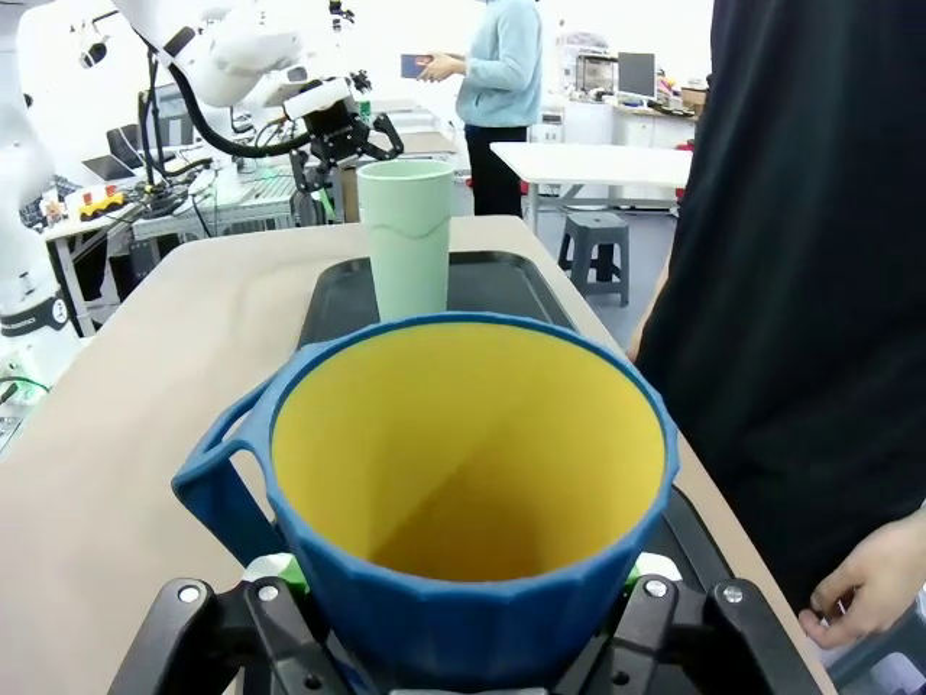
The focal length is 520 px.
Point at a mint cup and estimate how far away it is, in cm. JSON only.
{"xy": [407, 194], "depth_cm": 42.4}
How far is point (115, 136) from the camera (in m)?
2.91
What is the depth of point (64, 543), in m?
0.28
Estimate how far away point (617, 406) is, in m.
0.11
